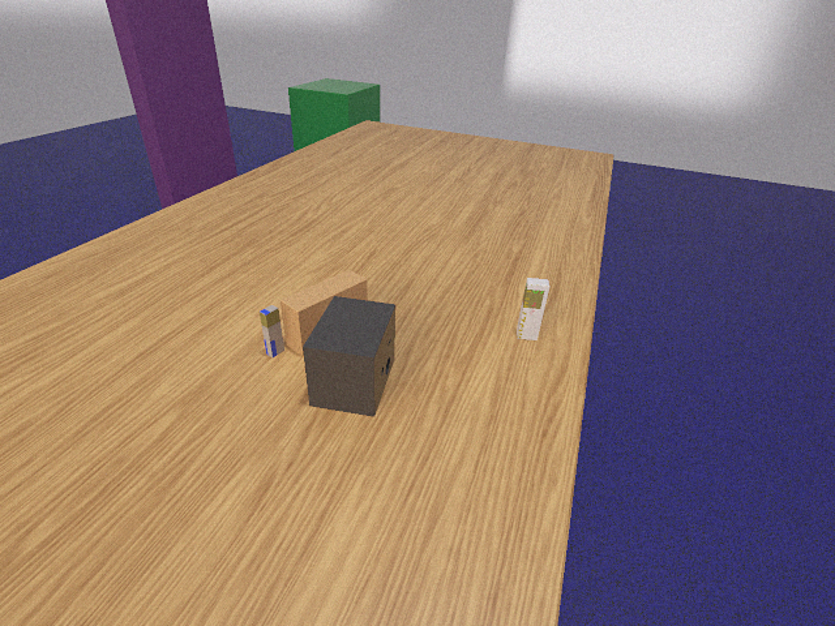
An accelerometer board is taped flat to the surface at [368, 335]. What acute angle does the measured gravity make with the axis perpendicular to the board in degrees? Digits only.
0
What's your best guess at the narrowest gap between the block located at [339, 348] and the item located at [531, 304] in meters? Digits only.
0.146
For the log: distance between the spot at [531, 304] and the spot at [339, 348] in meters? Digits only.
0.225
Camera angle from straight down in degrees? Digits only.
56
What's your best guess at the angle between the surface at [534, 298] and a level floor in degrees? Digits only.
90
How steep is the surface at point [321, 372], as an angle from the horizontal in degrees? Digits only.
90
